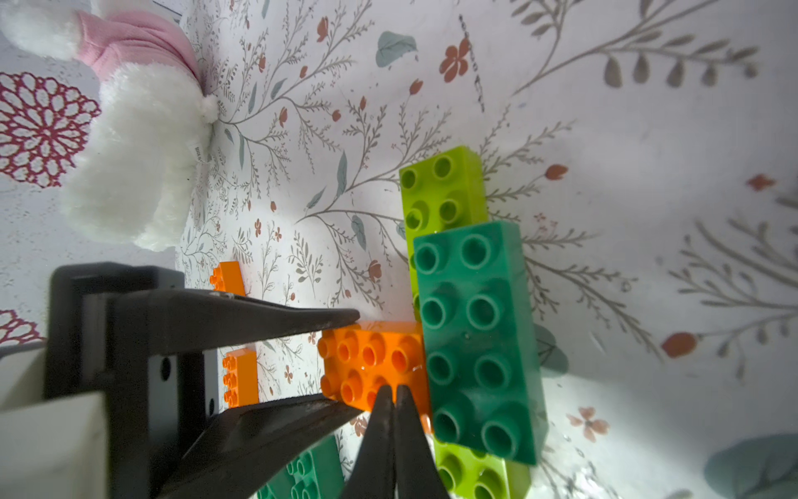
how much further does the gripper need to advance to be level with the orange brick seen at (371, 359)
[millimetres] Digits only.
14
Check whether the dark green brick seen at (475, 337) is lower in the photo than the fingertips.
no
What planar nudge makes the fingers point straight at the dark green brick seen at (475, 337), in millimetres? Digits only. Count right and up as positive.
[+22, +29]
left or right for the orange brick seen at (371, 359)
left
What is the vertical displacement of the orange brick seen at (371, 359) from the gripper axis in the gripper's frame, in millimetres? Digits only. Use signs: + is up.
+4
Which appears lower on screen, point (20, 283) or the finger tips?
the finger tips
